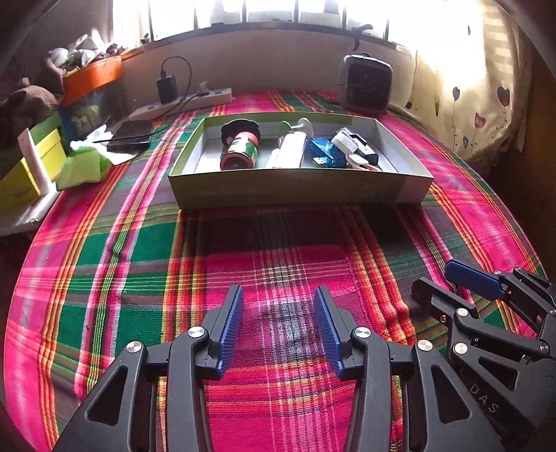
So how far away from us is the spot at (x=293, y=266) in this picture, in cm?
The depth is 14.2 centimetres.
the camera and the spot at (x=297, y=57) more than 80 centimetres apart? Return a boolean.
false
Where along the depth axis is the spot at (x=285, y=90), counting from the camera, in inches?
Estimated at 19.8 inches.
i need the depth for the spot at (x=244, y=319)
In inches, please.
I'd say 4.7 inches.
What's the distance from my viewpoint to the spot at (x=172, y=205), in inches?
About 7.1 inches.
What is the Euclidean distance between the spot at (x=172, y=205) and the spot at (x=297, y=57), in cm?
Around 55.5 centimetres.
